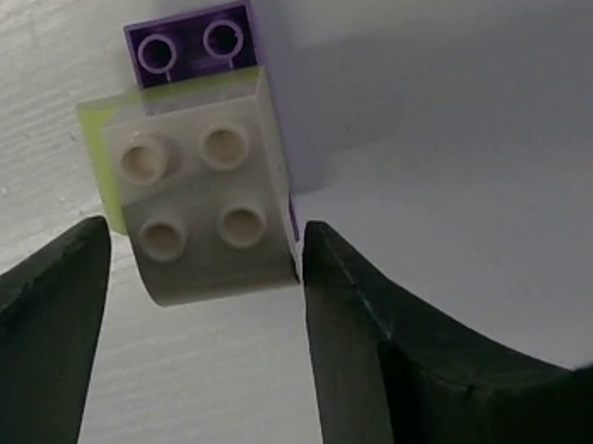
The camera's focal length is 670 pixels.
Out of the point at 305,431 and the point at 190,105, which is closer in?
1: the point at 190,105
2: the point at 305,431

1

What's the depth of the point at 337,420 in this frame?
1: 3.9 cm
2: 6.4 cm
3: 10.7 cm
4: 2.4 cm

3

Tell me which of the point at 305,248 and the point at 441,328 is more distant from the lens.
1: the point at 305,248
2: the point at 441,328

1

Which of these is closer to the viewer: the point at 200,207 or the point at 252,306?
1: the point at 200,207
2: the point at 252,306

1

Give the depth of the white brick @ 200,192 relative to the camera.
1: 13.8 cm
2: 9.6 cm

1

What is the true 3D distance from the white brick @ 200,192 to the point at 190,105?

1.8 cm

